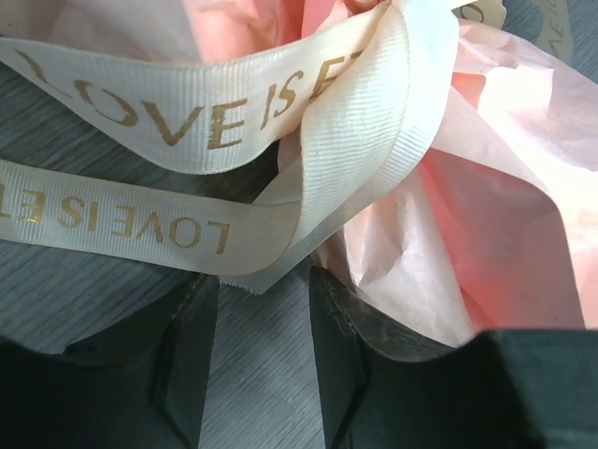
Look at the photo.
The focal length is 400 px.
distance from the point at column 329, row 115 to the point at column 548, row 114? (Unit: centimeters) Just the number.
8.6
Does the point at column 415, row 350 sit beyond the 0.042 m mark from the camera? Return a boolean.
true
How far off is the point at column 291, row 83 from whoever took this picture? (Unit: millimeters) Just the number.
85
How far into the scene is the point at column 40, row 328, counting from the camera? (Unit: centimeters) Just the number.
12.6
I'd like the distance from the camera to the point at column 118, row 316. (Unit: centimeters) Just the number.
13.7
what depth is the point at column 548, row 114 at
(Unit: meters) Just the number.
0.135
